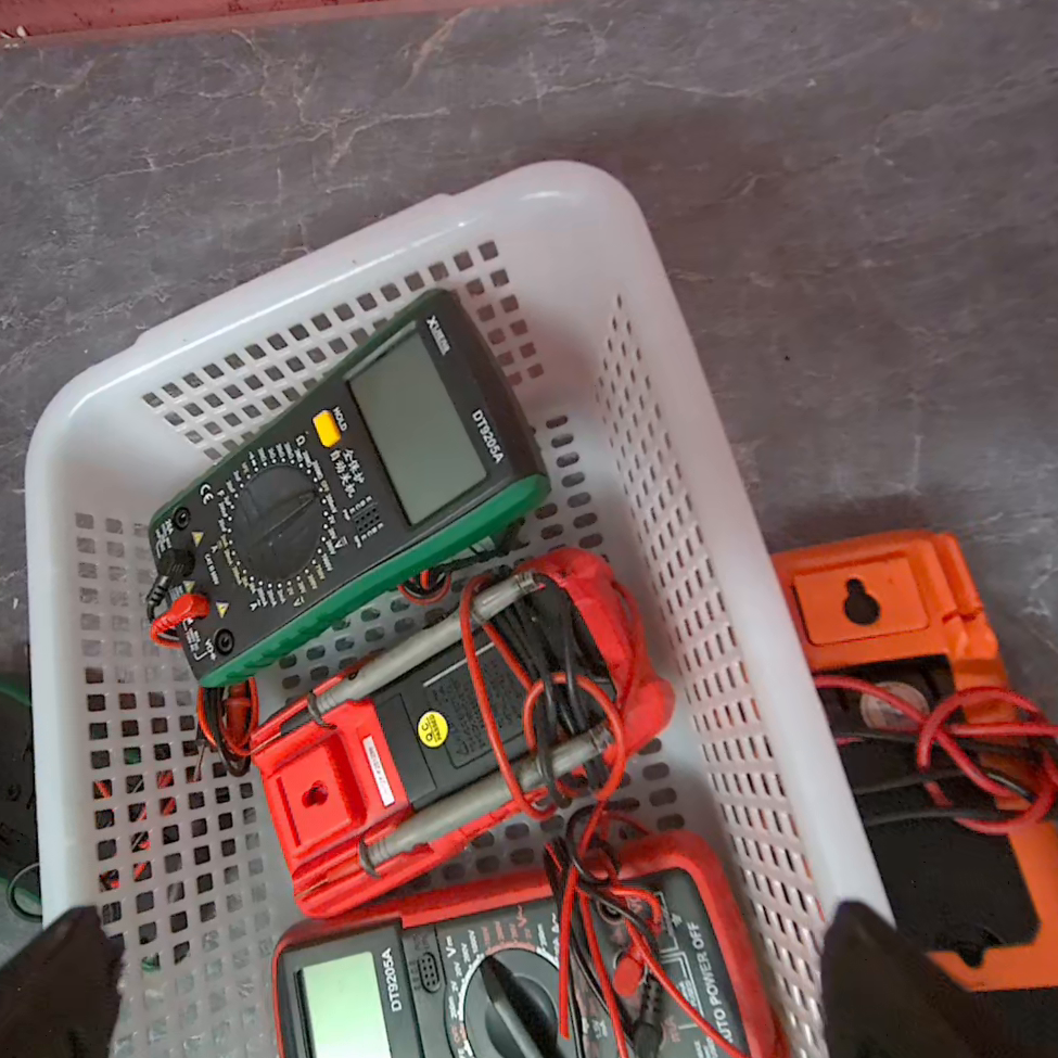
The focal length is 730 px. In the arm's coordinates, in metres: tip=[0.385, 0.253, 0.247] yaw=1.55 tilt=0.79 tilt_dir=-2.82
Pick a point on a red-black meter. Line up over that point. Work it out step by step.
Red-black meter: at (521, 1027)
Where the gripper would land: (633, 817)
Gap right in the picture ≈ -0.038 m
Gap up in the picture ≈ -0.064 m
Picture right, in the arm's axes = (cos(yaw), sin(yaw)) = (cos(1.55), sin(1.55)) = (0.021, 1.000)
Picture up, in the arm's axes = (-sin(yaw), cos(yaw)) = (-1.000, 0.021)
Move = gap right · picture right + gap up · picture up = -0.038 · (0.021, 1.000) + (-0.064) · (-1.000, 0.021) = (0.063, -0.039) m
Goal = tip + move = (0.385, 0.253) + (0.063, -0.039) = (0.448, 0.214) m
Length of the move = √(0.063² + (-0.039)²) = 0.074 m
Lined up before moving (within 0.02 m)? 0.074 ≥ 0.02, so no
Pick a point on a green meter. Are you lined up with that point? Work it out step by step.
Green meter: at (338, 486)
Where the gripper would land: (633, 817)
Gap right in the picture ≈ -0.098 m
Gap up in the picture ≈ 0.116 m
Picture right, in the arm's axes = (cos(yaw), sin(yaw)) = (cos(1.55), sin(1.55)) = (0.021, 1.000)
Picture up, in the arm's axes = (-sin(yaw), cos(yaw)) = (-1.000, 0.021)
Move = gap right · picture right + gap up · picture up = -0.098 · (0.021, 1.000) + 0.116 · (-1.000, 0.021) = (-0.118, -0.096) m
Goal = tip + move = (0.385, 0.253) + (-0.118, -0.096) = (0.267, 0.157) m
Length of the move = √((-0.118)² + (-0.096)²) = 0.152 m
Lined up (within 0.02 m)? 0.152 ≥ 0.02, so no
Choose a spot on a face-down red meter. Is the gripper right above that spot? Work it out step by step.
Face-down red meter: at (441, 734)
Where the gripper would land: (633, 817)
Gap right in the picture ≈ -0.065 m
Gap up in the picture ≈ 0.030 m
Picture right, in the arm's axes = (cos(yaw), sin(yaw)) = (cos(1.55), sin(1.55)) = (0.021, 1.000)
Picture up, in the arm's axes = (-sin(yaw), cos(yaw)) = (-1.000, 0.021)
Move = gap right · picture right + gap up · picture up = -0.065 · (0.021, 1.000) + 0.030 · (-1.000, 0.021) = (-0.031, -0.064) m
Goal = tip + move = (0.385, 0.253) + (-0.031, -0.064) = (0.354, 0.189) m
Length of the move = √((-0.031)² + (-0.064)²) = 0.071 m
Lined up (within 0.02 m)? 0.071 ≥ 0.02, so no
